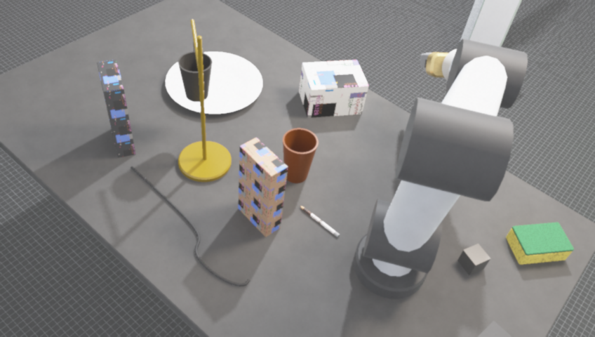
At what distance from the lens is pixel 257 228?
1.08 meters

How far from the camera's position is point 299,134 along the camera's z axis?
3.757ft

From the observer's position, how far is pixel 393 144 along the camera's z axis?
1.28 metres

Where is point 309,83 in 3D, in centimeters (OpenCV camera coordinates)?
(2.8, -19.5, 126.2)

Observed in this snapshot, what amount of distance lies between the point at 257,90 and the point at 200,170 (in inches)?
11.37

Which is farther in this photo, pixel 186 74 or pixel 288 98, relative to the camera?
pixel 288 98

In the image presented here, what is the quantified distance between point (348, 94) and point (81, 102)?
62.4 cm

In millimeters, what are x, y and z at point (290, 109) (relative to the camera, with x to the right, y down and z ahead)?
(-18, -144, 1331)

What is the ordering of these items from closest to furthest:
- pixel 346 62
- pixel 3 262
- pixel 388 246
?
pixel 388 246 < pixel 346 62 < pixel 3 262

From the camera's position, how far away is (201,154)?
3.893 feet

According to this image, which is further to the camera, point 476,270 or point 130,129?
point 130,129

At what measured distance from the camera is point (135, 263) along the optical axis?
3.310ft

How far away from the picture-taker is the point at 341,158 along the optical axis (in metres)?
1.24

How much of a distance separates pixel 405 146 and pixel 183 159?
2.051 feet

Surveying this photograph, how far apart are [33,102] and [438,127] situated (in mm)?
997

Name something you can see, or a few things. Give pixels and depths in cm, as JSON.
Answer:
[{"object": "cup", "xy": [193, 76], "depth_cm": 108.1}, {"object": "box", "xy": [332, 88], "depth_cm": 126.1}]

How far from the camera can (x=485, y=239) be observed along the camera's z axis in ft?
3.69

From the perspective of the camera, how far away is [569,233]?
3.788 feet
